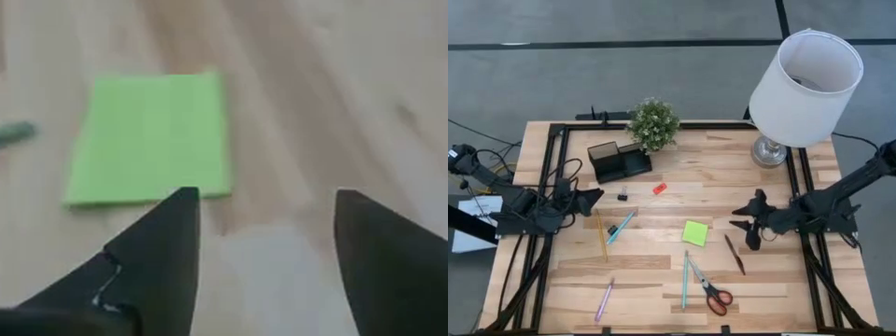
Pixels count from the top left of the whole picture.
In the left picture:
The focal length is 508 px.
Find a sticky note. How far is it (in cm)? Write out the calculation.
Position in the image: (153, 139)
Edge pixels: (75, 144), (227, 133)
Apparent size = √((227 - 75)² + (144 - 133)²) = 152 px
Actual size ≈ 7.5 cm
Distance = focal length × actual size / apparent size = 508 × 7.5 / 152 = 25.1 cm
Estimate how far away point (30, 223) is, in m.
0.23
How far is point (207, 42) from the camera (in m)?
0.29
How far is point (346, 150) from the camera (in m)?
0.23
